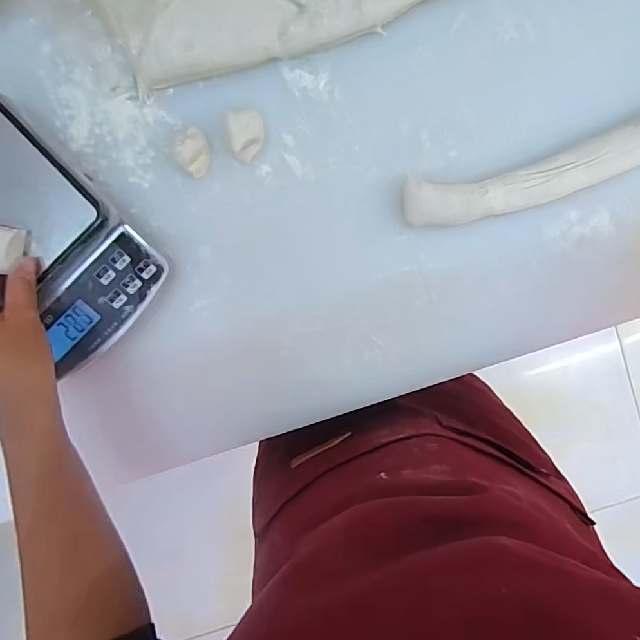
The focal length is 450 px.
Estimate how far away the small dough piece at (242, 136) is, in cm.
39.5
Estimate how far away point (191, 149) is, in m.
0.386
